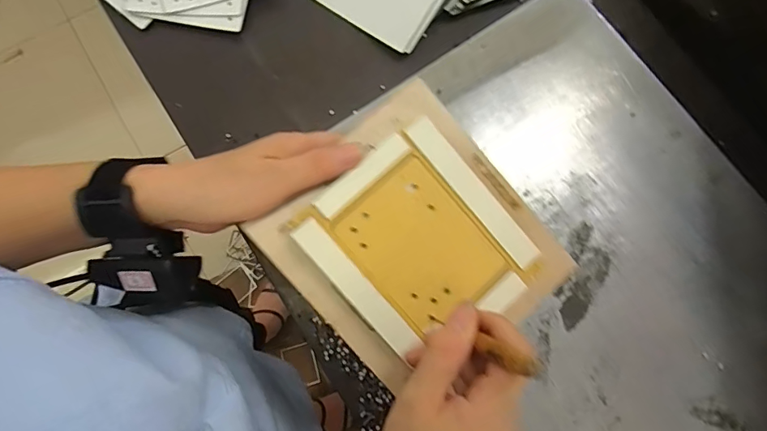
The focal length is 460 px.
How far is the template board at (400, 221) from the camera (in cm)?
31.1
